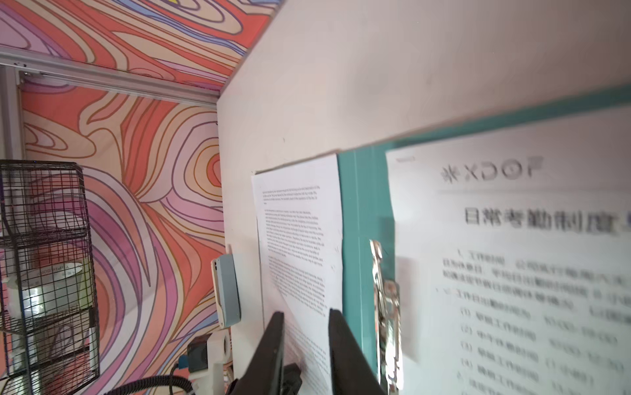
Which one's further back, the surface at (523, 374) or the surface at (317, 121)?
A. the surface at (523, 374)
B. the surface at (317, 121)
B
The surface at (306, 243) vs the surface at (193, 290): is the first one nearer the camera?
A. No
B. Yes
B
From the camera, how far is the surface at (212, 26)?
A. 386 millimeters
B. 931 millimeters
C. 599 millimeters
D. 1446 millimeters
A
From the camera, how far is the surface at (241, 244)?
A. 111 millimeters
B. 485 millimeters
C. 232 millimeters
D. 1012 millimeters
B
